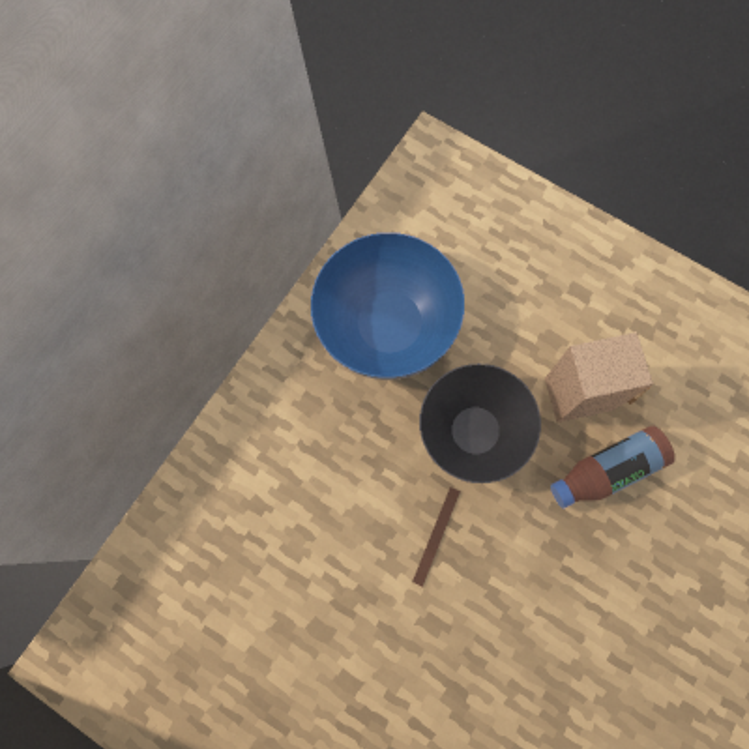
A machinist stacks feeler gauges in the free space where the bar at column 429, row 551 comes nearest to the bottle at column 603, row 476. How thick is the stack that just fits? 103 millimeters
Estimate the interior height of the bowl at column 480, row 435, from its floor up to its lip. 53 millimeters
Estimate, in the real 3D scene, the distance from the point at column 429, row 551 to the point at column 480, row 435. 147 millimeters
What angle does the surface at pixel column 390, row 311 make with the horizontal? 0°
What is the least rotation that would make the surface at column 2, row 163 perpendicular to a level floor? 0°
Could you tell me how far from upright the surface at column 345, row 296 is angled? 51°
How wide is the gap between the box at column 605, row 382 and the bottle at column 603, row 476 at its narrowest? 35 millimeters
